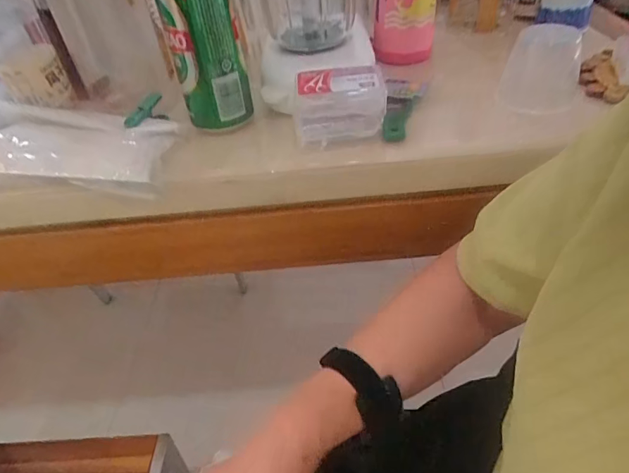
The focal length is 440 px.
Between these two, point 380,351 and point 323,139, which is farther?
point 323,139

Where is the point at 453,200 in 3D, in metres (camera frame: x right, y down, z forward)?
(0.131, -0.034, 0.412)

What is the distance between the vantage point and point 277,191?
0.398m

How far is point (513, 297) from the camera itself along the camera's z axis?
0.302 meters

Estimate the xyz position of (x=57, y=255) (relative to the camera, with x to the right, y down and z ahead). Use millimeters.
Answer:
(-256, 19, 438)

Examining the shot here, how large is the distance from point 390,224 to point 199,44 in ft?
0.772

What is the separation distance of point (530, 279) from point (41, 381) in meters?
1.464

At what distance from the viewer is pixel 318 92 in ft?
1.207

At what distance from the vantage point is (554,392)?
0.235m

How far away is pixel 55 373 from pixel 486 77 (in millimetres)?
1408

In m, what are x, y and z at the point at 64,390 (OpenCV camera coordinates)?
(-0.771, 0.474, 1.354)

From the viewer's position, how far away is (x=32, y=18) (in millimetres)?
444

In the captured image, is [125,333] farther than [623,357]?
Yes

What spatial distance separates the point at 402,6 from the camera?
47.5 centimetres

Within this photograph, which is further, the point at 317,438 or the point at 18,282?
the point at 18,282

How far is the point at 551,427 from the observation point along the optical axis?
0.234 meters

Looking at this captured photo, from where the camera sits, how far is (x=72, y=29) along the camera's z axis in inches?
16.88

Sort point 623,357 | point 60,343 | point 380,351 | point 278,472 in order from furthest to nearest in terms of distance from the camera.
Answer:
point 60,343 > point 380,351 > point 278,472 > point 623,357

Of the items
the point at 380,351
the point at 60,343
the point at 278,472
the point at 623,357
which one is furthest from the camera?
the point at 60,343

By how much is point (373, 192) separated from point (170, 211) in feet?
0.619

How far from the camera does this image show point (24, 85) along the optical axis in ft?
1.426

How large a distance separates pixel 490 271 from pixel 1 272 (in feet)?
1.523
